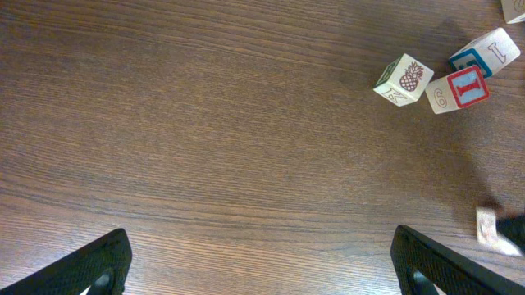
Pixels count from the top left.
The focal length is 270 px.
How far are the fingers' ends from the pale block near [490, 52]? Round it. 26 centimetres.
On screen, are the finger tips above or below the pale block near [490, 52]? Below.
